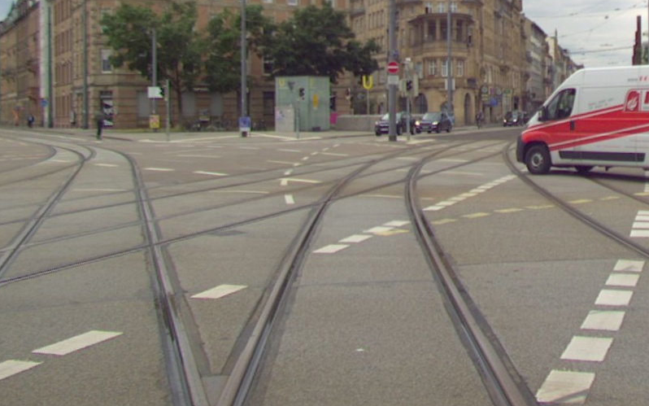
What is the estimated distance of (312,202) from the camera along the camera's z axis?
12973 millimetres

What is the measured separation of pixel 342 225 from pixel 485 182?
579 cm

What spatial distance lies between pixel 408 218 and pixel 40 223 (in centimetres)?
489

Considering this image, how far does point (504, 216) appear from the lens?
10.5 m

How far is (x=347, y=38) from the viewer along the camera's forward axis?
248 feet

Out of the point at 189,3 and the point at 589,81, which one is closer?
the point at 589,81

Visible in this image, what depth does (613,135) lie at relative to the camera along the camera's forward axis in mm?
16504

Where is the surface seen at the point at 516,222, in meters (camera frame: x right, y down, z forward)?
(2.40, 0.26, 10.08)

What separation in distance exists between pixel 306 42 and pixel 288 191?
60.0 metres

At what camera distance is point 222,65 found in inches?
2882

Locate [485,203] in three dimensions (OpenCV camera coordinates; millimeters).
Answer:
(2419, 23, 12154)

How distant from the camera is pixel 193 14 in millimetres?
65364

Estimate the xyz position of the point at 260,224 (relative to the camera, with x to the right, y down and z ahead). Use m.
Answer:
(-0.77, 0.24, 10.80)

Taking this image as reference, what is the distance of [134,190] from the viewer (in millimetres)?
15779

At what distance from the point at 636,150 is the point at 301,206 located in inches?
303

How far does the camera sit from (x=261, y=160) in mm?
23448

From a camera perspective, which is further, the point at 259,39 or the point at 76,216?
the point at 259,39

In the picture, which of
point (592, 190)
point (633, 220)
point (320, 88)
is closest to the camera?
point (633, 220)

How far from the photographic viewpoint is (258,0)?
235ft

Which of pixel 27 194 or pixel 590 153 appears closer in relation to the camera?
pixel 27 194

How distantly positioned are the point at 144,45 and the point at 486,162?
53.6 meters

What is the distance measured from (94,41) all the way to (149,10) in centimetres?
1140

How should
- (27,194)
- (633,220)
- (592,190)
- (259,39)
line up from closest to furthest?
(633,220), (592,190), (27,194), (259,39)
